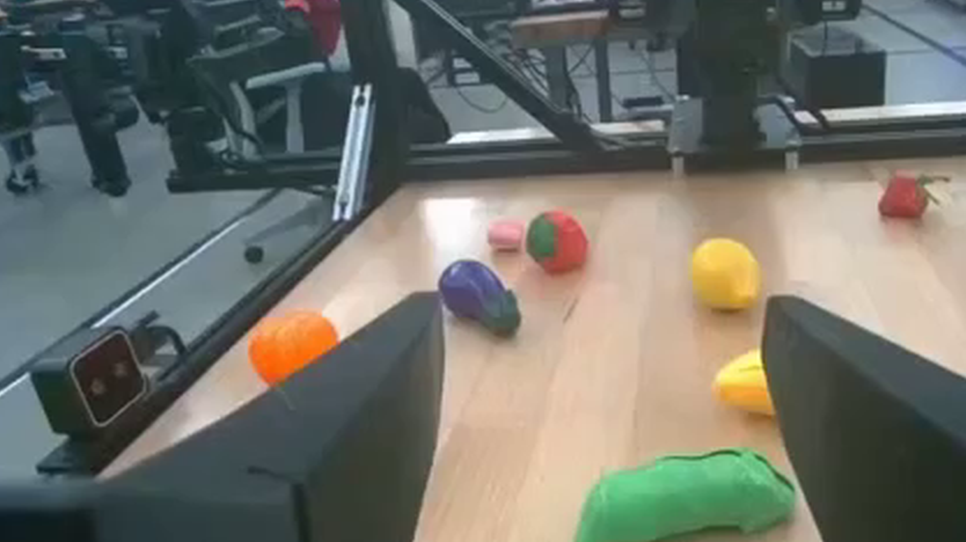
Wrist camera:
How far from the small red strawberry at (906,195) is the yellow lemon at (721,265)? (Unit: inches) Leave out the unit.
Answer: 8.2
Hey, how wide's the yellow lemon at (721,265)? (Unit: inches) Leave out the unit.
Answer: 1.6
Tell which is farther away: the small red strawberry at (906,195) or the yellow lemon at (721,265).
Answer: small red strawberry
